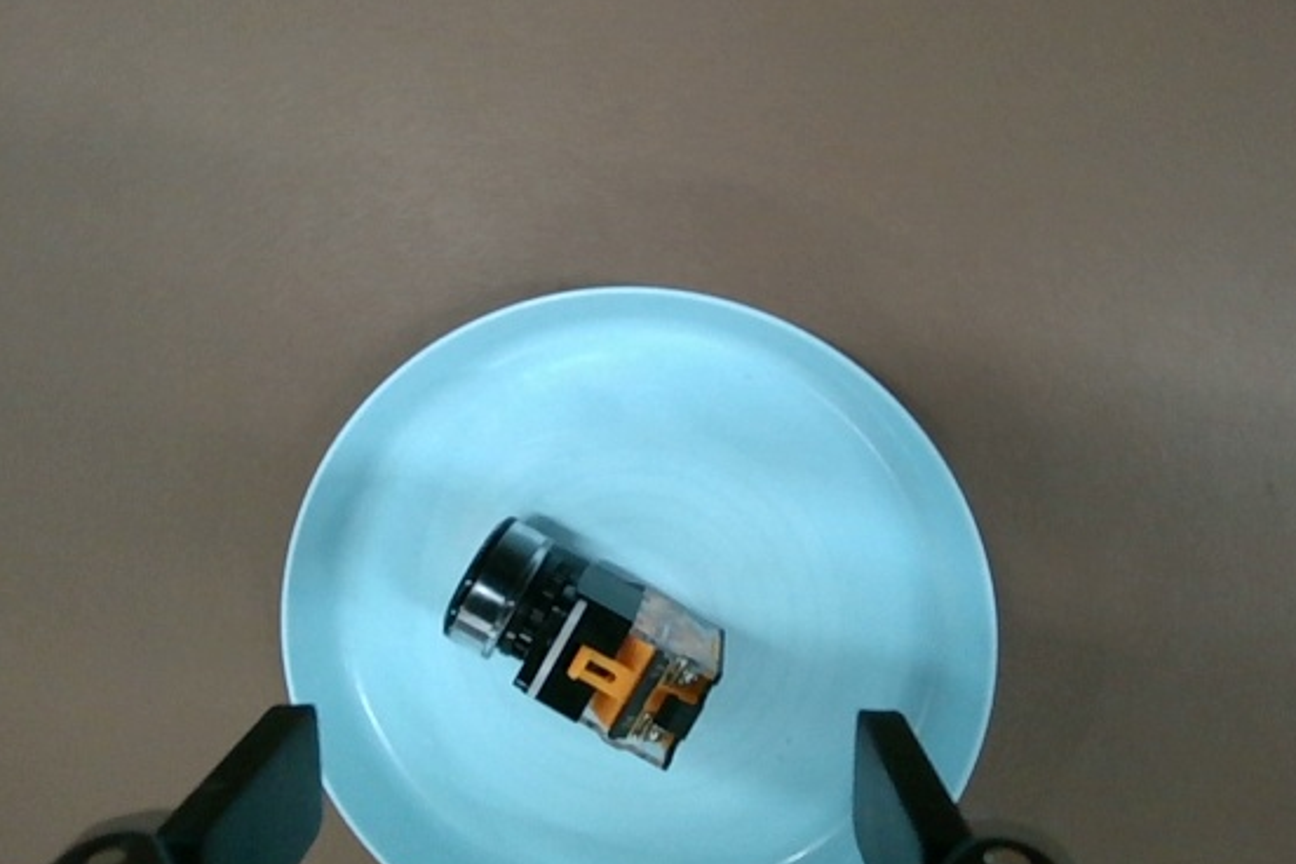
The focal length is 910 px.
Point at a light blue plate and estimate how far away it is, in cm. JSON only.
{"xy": [707, 449], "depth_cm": 24.2}
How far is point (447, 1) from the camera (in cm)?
23.9
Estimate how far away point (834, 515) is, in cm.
24.0
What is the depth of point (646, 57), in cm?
23.6
